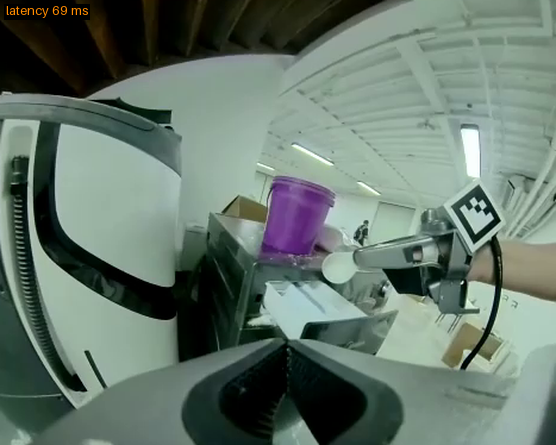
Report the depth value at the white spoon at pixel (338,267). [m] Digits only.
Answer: 0.24
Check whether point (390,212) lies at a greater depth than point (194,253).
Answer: Yes
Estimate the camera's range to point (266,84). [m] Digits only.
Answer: 1.57
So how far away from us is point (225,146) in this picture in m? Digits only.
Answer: 1.53
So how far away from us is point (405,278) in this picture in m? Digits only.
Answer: 0.22
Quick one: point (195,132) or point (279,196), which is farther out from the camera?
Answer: point (195,132)
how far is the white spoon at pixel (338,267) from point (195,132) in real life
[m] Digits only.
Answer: 1.54
